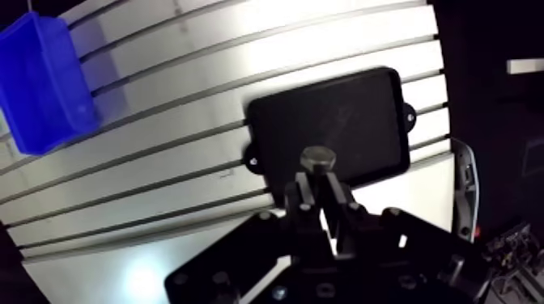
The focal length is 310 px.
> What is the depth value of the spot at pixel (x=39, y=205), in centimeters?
42 centimeters
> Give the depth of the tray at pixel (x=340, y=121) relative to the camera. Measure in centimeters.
39 centimeters
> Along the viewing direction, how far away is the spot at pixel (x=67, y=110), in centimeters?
30 centimeters
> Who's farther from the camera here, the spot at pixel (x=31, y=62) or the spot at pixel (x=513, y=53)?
The spot at pixel (x=513, y=53)
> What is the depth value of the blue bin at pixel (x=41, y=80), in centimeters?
35 centimeters
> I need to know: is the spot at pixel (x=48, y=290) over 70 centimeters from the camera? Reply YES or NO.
NO
